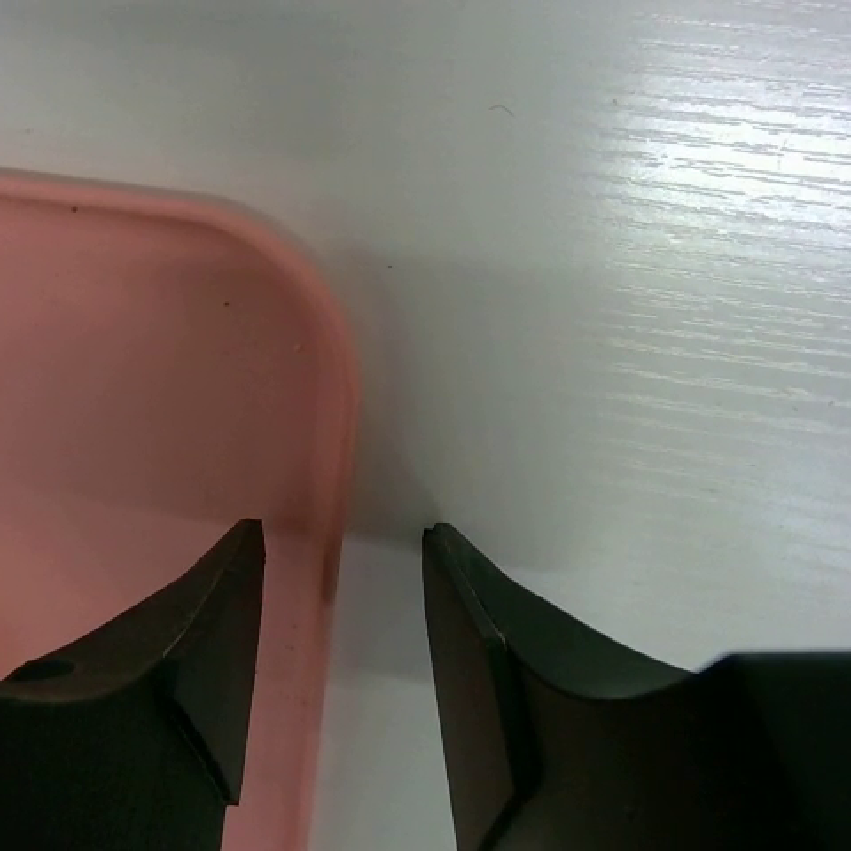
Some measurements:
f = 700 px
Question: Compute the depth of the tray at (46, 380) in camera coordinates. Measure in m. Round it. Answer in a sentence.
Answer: From the lens, the tray is about 0.16 metres away.

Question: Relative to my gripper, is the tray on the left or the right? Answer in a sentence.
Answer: In this image, the tray sits on the gripper's left.

